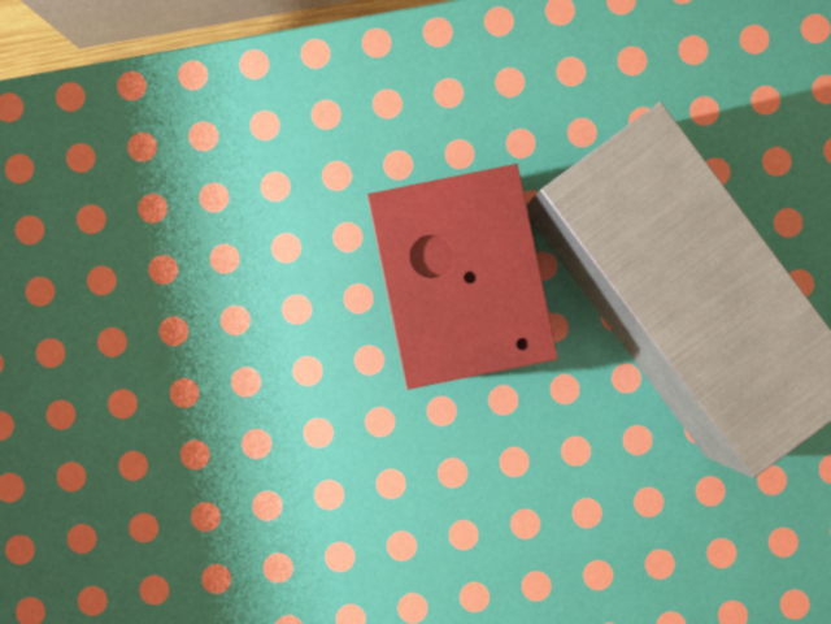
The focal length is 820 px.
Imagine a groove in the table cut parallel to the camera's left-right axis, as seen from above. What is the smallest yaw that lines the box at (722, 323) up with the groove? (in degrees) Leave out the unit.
54
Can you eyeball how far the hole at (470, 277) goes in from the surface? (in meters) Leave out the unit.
0.010
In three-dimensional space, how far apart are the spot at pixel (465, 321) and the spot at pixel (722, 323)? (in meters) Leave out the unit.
0.127
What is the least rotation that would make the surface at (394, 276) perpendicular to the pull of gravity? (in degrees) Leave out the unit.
0
